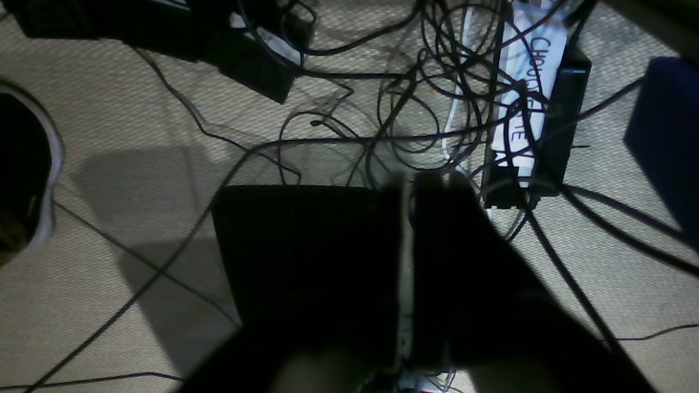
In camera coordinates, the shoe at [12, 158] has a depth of 31.0 inches.
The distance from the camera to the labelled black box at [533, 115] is 23.9 inches.
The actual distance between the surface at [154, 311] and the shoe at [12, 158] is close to 13.9 inches.
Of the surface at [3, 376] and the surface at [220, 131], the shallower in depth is the surface at [220, 131].
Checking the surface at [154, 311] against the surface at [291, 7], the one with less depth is the surface at [291, 7].
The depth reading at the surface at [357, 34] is 24.9 inches.
